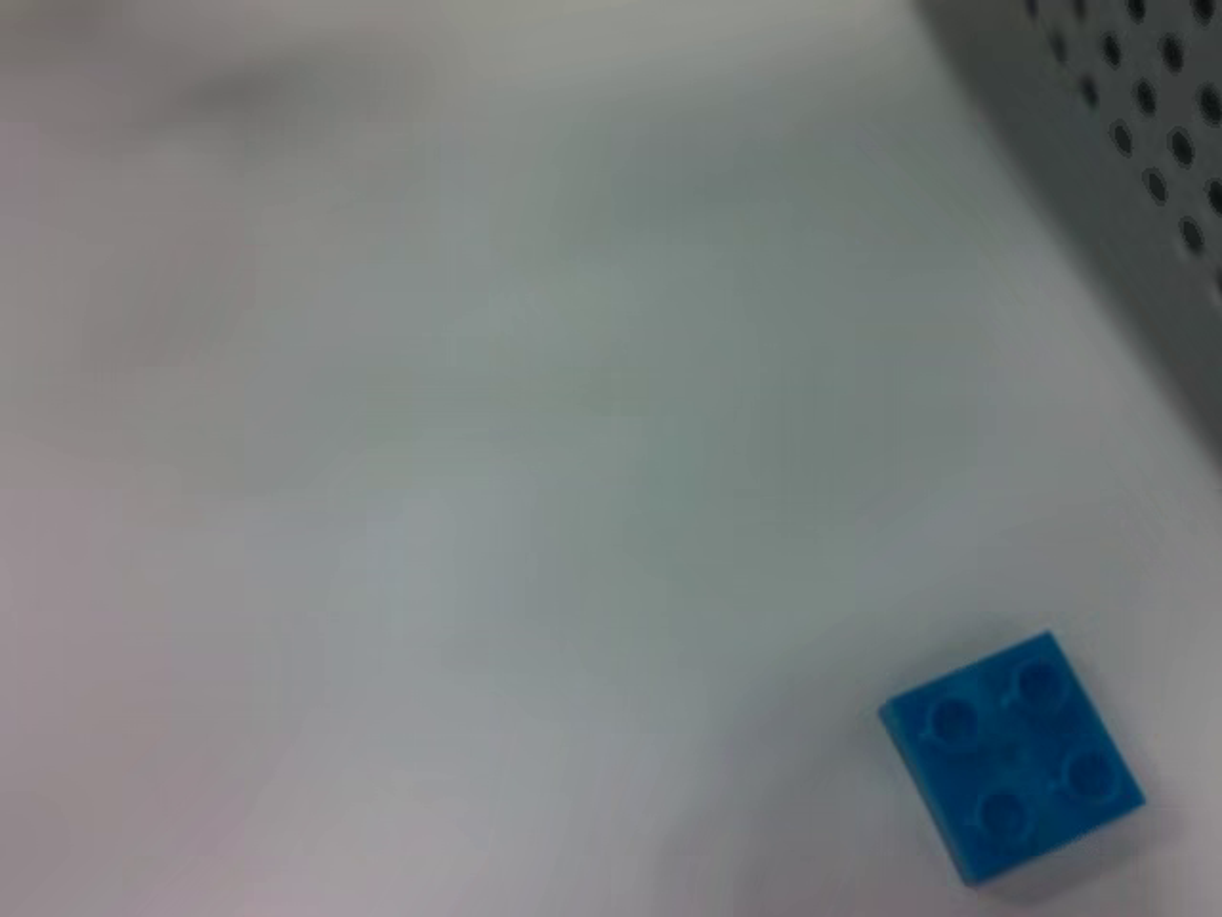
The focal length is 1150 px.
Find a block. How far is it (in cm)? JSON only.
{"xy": [1011, 755], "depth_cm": 19.3}
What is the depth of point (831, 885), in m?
0.197
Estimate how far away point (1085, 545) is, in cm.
21.6
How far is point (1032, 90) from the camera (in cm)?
20.8
